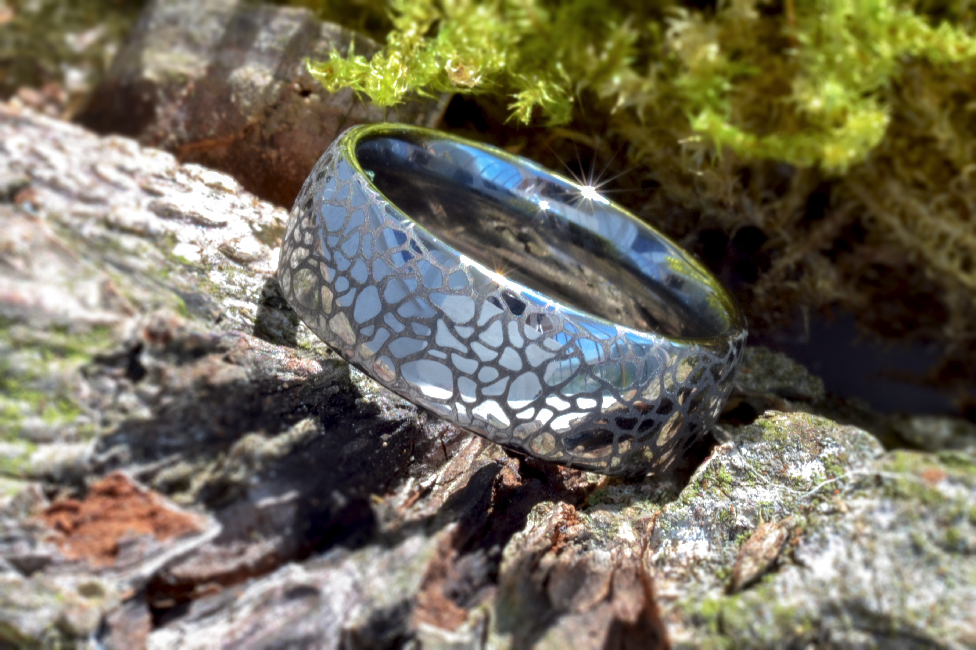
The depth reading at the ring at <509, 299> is 4 cm.
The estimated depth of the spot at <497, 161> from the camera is 6 cm.
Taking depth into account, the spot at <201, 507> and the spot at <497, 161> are 3 cm apart.
